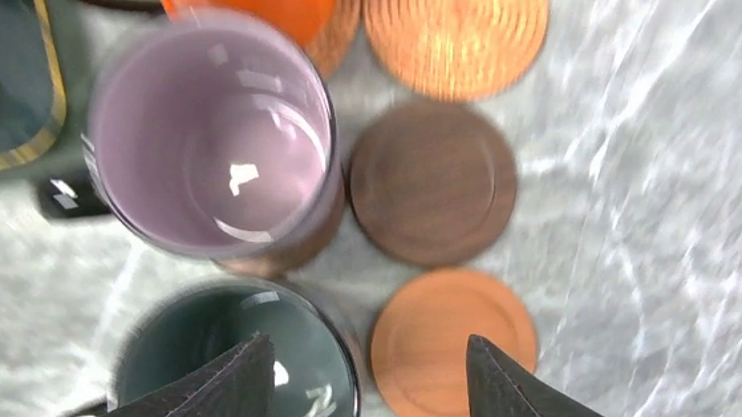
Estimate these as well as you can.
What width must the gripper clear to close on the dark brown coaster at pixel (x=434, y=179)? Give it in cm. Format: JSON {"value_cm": 8.8}
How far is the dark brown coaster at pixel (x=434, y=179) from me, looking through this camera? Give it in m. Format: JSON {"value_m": 0.277}
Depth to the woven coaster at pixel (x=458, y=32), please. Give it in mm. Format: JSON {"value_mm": 276}
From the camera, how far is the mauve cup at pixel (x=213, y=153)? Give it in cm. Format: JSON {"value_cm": 26.5}
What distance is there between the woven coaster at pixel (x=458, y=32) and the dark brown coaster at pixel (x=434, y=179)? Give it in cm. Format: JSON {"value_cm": 8.0}
